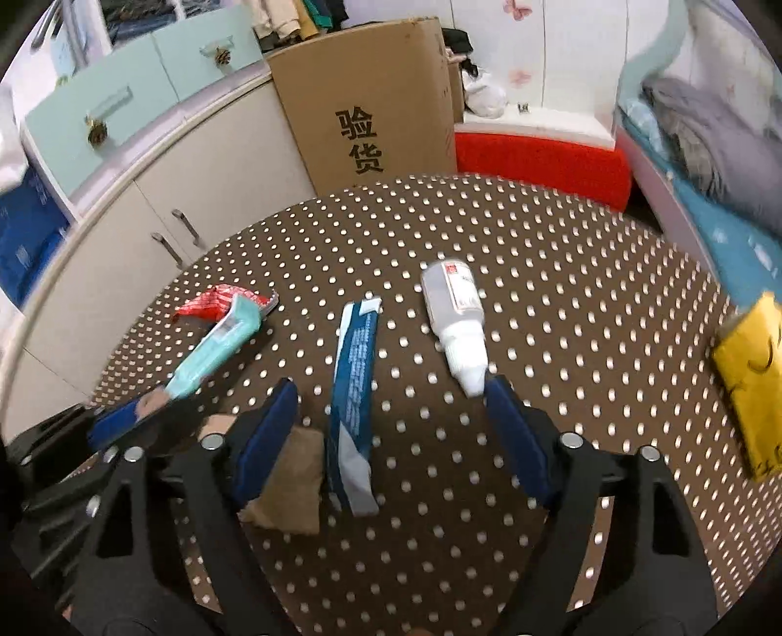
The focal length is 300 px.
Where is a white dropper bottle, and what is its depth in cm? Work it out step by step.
Location: (457, 318)
Opposite edges: (434, 334), (484, 322)
Span in pixels = √((484 - 434)² + (334 - 322)²) = 51 px
Physical span ≈ 2.2 cm
Distance = focal length × physical span / span in pixels = 300 × 2.2 / 51 = 12.9 cm
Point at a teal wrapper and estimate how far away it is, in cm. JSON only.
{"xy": [215, 343], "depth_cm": 12.2}
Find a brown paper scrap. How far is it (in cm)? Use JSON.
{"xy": [293, 485], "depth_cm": 9.8}
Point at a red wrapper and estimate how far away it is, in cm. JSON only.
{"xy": [210, 301], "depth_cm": 15.3}
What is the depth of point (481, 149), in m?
1.021
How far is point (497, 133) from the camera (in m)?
0.984
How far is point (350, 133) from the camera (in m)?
0.760
